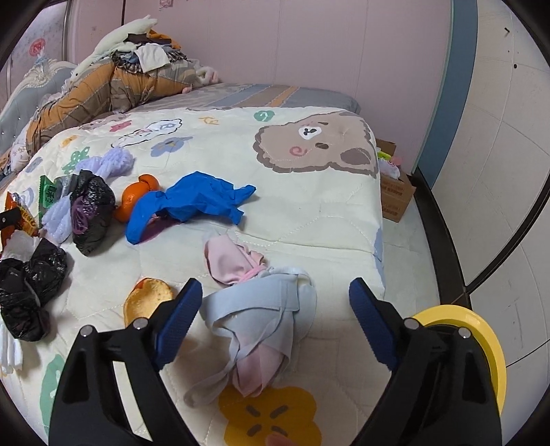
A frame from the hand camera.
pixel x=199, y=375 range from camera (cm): 10.3
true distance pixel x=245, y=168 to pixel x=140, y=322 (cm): 23.2
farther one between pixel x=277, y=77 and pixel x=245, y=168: pixel x=277, y=77
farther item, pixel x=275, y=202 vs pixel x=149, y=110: pixel x=149, y=110
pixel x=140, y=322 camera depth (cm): 6.5
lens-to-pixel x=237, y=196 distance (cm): 20.3
